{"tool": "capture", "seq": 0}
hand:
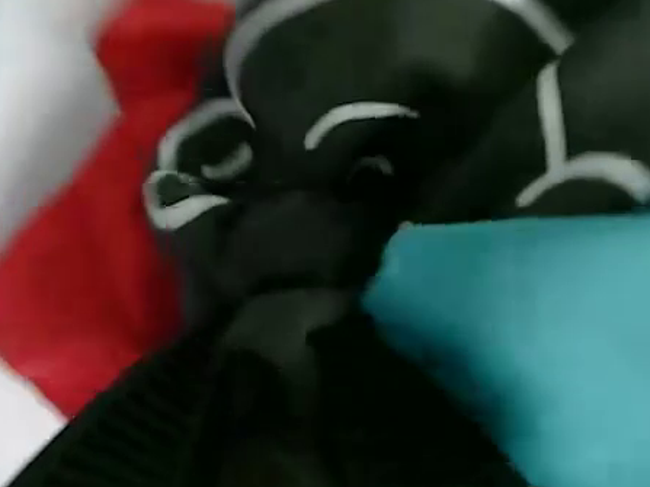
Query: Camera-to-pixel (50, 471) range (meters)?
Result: 0.086
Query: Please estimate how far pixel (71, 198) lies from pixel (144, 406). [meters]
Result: 0.100
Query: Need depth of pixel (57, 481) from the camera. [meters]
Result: 0.084
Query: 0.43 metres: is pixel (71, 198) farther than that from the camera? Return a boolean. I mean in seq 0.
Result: False
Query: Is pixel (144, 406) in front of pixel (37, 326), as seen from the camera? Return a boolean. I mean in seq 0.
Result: True
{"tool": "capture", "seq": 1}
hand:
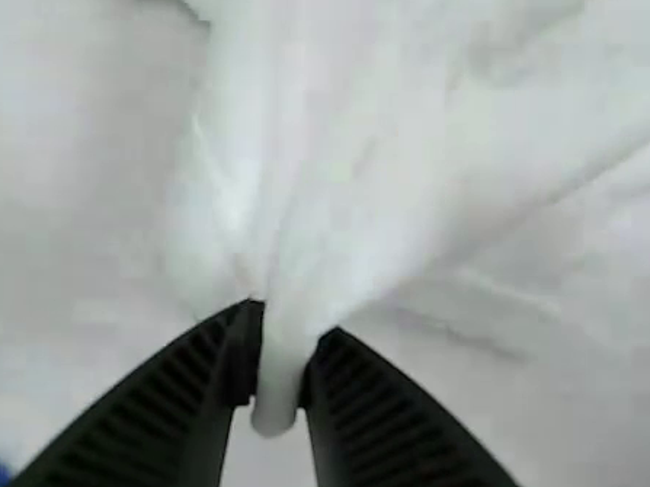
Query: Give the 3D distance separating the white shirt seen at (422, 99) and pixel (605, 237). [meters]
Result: 0.059
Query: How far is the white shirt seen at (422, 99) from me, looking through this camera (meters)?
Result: 0.150
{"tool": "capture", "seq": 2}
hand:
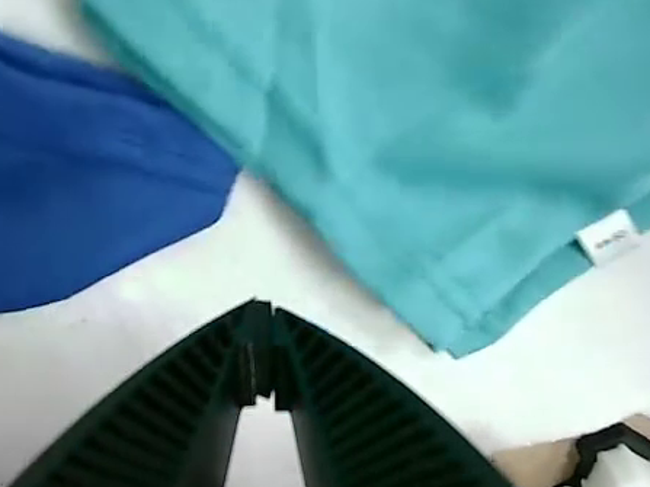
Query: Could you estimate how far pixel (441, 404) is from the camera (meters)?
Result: 0.222
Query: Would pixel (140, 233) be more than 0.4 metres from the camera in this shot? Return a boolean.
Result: False
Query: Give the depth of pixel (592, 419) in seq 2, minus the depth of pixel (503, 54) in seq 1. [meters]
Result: 0.082
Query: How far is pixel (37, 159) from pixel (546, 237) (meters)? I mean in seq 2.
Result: 0.136
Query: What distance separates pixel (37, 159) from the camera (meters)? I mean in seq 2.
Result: 0.158
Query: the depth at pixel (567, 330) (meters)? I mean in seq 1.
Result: 0.178
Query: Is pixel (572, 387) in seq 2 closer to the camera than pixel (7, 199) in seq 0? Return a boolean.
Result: False
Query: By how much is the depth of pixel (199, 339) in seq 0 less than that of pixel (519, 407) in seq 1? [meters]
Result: 0.072
